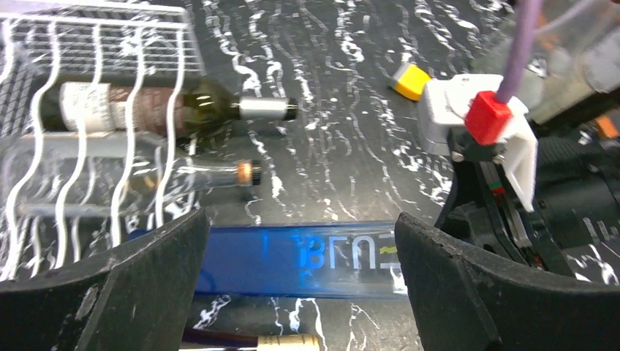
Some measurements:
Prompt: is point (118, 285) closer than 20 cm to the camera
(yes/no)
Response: yes

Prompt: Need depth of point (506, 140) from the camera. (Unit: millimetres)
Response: 152

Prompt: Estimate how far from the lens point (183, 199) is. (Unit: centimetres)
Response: 38.9

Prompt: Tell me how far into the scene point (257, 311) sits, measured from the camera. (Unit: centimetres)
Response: 35.8

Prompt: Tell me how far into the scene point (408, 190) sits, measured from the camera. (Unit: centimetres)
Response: 42.7

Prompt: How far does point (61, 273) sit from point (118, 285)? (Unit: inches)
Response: 0.6

